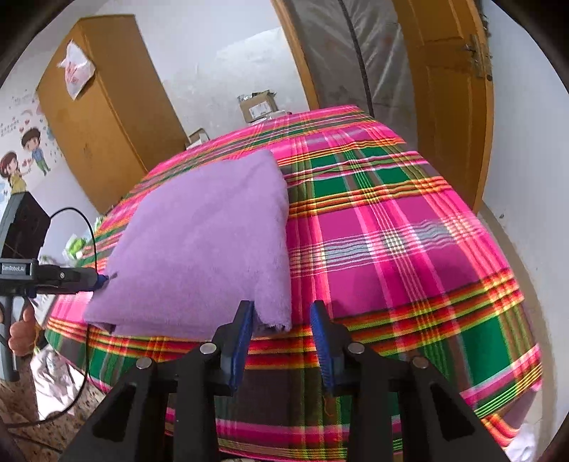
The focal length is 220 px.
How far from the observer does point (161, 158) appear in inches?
46.28

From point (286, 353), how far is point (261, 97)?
1391mm

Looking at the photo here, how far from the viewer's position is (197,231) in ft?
0.567

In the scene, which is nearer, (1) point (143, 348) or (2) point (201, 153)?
(1) point (143, 348)

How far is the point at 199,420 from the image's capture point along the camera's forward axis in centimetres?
4.3

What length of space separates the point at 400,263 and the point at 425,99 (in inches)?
61.80

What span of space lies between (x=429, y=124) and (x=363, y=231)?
4.927 feet

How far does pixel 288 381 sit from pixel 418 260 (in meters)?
0.126

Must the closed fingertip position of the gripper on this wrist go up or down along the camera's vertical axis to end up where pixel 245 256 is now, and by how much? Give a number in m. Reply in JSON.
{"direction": "up", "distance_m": 0.031}

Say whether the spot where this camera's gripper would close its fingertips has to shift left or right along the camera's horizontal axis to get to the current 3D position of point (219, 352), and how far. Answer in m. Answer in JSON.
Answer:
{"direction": "left", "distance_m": 0.025}

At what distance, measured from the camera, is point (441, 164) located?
1002 mm

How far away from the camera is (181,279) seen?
14.2 cm

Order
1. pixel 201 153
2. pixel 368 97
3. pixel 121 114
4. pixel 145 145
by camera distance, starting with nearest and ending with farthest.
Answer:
pixel 201 153
pixel 121 114
pixel 145 145
pixel 368 97

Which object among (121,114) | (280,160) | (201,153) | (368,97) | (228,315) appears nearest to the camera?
(228,315)

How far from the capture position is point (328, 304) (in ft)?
0.475

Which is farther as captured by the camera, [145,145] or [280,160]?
[145,145]

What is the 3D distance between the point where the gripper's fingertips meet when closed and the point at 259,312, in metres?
0.017

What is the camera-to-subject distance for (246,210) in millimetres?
177

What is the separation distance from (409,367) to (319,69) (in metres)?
1.659

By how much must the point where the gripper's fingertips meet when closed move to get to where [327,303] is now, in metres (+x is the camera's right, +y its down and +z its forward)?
(0.030, 0.001, 0.016)

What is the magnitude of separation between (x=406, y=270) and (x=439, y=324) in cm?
4.9

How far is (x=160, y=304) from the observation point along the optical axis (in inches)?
5.43

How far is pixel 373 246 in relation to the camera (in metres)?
0.166

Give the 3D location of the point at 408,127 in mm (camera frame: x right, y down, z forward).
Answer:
(1020, -973, 1349)

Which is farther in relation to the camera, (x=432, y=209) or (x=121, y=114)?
(x=121, y=114)

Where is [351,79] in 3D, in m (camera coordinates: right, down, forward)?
(0.494, -1.201, 1.156)

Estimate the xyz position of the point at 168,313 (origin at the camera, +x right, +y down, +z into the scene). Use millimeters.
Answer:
(-80, 46, 136)
